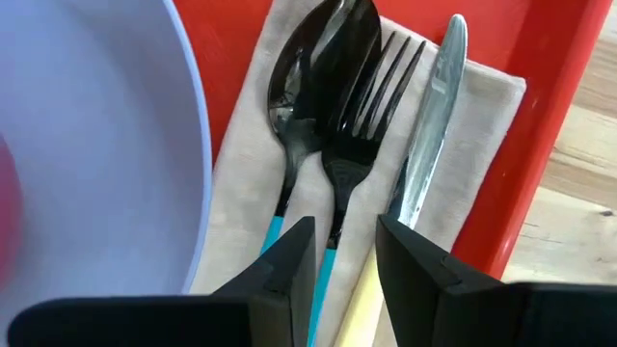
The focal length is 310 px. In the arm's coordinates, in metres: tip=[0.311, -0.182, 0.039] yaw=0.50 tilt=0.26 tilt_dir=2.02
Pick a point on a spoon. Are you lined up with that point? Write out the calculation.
Spoon: at (304, 71)
Spot straight below the gripper: (335, 206)
Error right in the picture ≈ -0.014 m
Error up in the picture ≈ 0.059 m
Picture right, in the arm's axes = (cos(yaw), sin(yaw)) = (cos(0.50), sin(0.50)) = (0.878, 0.479)
Picture up, in the arm's axes = (-sin(yaw), cos(yaw)) = (-0.479, 0.878)
Move = error right · picture right + error up · picture up = -0.014 · (0.878, 0.479) + 0.059 · (-0.479, 0.878) = (-0.041, 0.045) m
Target = tip + move = (0.311, -0.182) + (-0.041, 0.045) = (0.270, -0.137) m
Distance to move = √((-0.041)² + 0.045²) = 0.061 m
Lined up (within 0.02 m)? 0.061 ≥ 0.02, so no
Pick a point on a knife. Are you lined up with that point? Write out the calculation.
Knife: at (430, 115)
Spot straight below the gripper: (335, 206)
Error right in the picture ≈ 0.042 m
Error up in the picture ≈ 0.042 m
Picture right, in the arm's axes = (cos(yaw), sin(yaw)) = (cos(0.50), sin(0.50)) = (0.878, 0.479)
Picture up, in the arm's axes = (-sin(yaw), cos(yaw)) = (-0.479, 0.878)
Move = error right · picture right + error up · picture up = 0.042 · (0.878, 0.479) + 0.042 · (-0.479, 0.878) = (0.017, 0.057) m
Target = tip + move = (0.311, -0.182) + (0.017, 0.057) = (0.328, -0.125) m
Distance to move = √(0.017² + 0.057²) = 0.059 m
Lined up (within 0.02 m)? 0.059 ≥ 0.02, so no
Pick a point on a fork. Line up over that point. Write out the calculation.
Fork: at (362, 92)
Spot straight below the gripper: (335, 206)
Error right in the picture ≈ 0.011 m
Error up in the picture ≈ 0.051 m
Picture right, in the arm's axes = (cos(yaw), sin(yaw)) = (cos(0.50), sin(0.50)) = (0.878, 0.479)
Picture up, in the arm's axes = (-sin(yaw), cos(yaw)) = (-0.479, 0.878)
Move = error right · picture right + error up · picture up = 0.011 · (0.878, 0.479) + 0.051 · (-0.479, 0.878) = (-0.015, 0.050) m
Target = tip + move = (0.311, -0.182) + (-0.015, 0.050) = (0.296, -0.132) m
Distance to move = √((-0.015)² + 0.050²) = 0.052 m
Lined up to begin with (within 0.02 m)? 0.052 ≥ 0.02, so no
